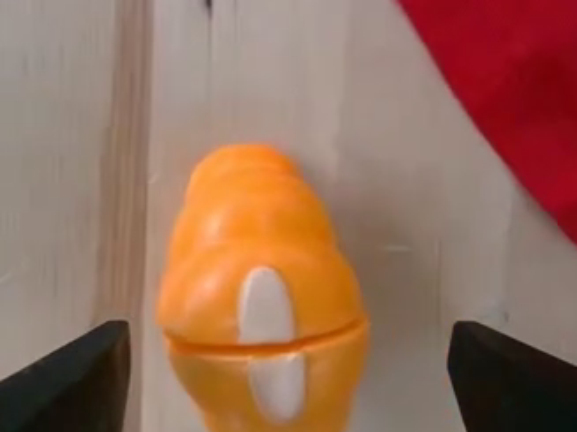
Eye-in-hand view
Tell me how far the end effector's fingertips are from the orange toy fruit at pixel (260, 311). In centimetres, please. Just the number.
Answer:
1.3
